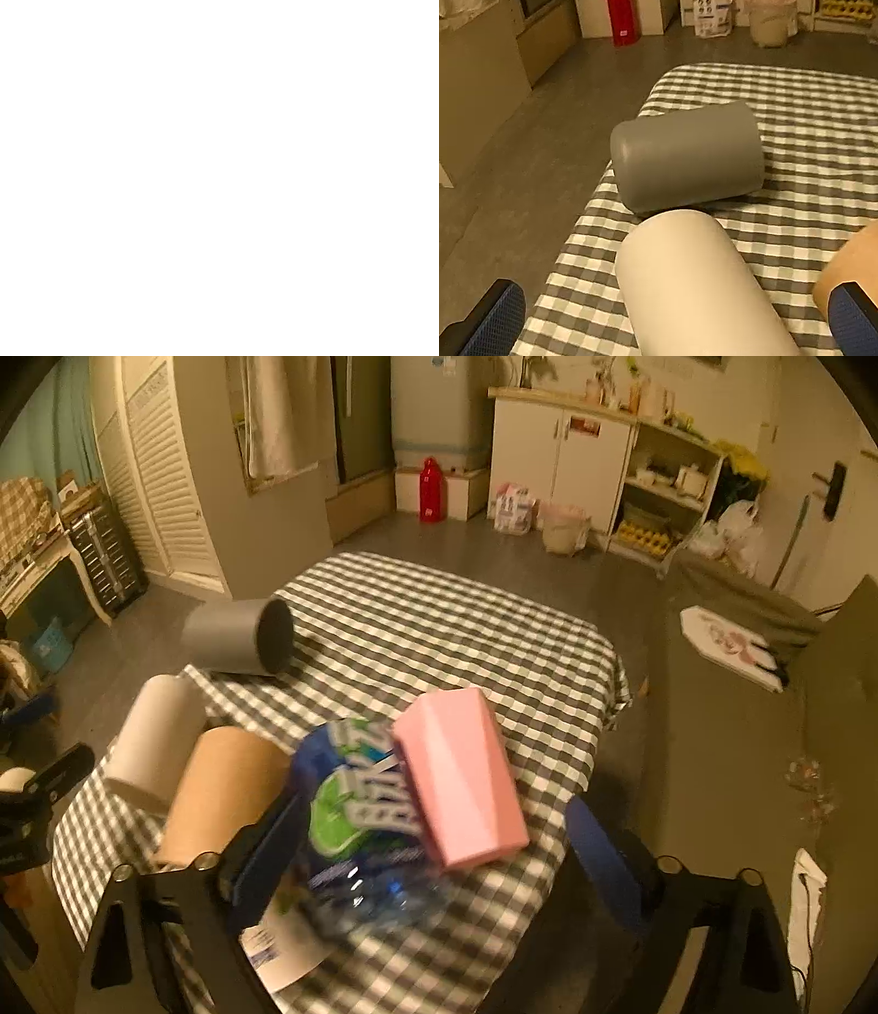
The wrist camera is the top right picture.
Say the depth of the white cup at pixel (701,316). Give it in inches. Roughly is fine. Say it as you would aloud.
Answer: six inches
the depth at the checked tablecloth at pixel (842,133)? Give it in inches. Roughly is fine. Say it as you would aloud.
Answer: thirteen inches
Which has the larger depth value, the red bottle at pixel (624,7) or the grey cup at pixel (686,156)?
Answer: the red bottle
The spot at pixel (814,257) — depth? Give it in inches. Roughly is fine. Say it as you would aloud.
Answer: nine inches
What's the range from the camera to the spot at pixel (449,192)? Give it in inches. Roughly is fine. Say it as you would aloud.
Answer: forty-four inches
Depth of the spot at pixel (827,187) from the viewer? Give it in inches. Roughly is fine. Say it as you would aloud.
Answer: eleven inches
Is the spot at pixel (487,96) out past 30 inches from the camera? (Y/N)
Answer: Y
